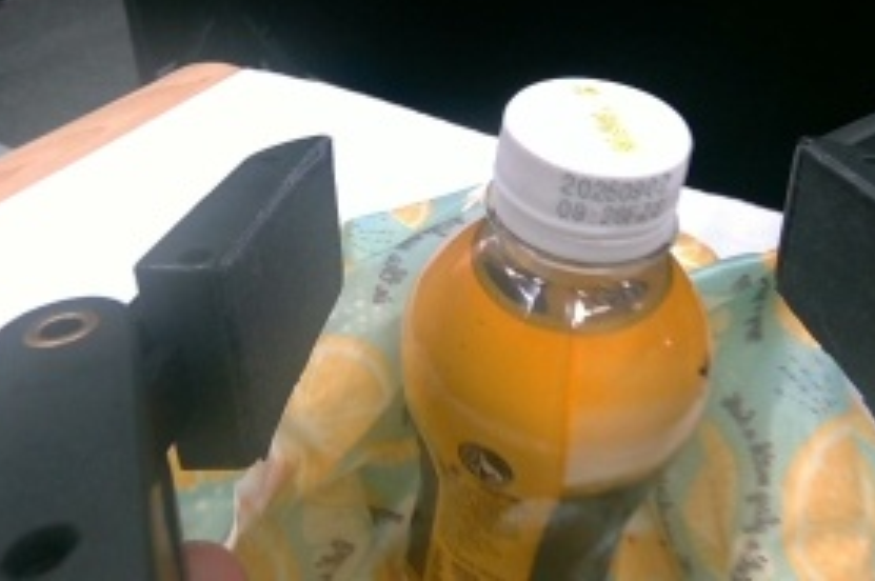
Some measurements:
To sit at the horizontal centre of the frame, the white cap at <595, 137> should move left.
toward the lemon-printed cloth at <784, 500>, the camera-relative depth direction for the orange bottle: farther
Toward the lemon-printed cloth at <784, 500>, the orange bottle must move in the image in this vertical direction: down.
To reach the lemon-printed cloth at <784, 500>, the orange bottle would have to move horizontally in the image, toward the right.
